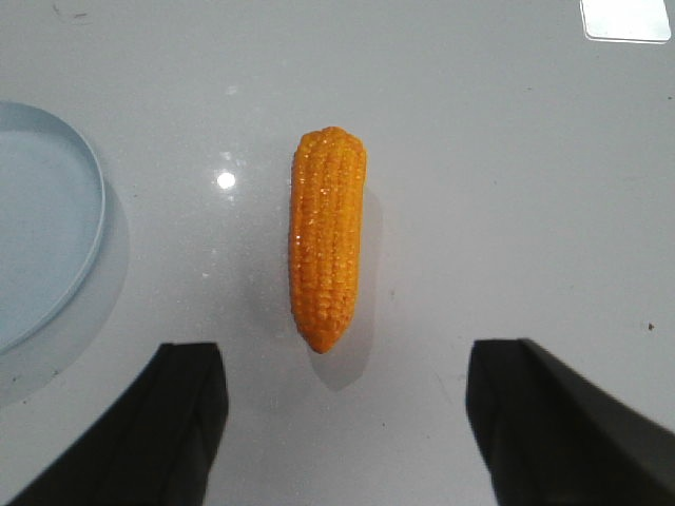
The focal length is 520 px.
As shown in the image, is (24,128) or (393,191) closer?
(393,191)

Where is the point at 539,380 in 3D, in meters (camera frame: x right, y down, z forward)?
(0.037, 0.025, 0.095)

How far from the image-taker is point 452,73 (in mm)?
385

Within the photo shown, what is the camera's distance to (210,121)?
0.371 meters

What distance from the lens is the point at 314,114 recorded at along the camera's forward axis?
14.64 inches

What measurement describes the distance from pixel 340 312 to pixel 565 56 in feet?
0.876

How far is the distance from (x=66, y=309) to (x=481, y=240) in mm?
258

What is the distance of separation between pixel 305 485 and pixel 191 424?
21.2 cm

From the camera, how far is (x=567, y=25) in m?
0.402

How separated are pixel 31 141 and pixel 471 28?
33.3cm

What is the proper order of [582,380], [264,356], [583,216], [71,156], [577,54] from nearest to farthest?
[582,380] → [264,356] → [583,216] → [71,156] → [577,54]

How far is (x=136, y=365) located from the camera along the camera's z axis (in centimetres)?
30.2

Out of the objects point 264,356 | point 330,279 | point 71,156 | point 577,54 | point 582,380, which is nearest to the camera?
point 582,380

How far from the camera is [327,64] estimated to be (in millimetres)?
390

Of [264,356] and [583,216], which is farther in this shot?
[583,216]

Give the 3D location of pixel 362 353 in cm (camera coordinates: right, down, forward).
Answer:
(1.6, 6.6, 30.3)

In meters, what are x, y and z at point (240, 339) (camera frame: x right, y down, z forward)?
(-0.055, 0.059, 0.307)

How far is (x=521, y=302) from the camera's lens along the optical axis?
1.029 ft

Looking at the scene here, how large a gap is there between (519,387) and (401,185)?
0.260 meters

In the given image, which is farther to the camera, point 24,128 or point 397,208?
point 24,128

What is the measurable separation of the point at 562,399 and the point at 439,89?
1.066 ft

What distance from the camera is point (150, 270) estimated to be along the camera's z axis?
12.81 inches

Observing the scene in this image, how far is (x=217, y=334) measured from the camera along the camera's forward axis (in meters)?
0.308
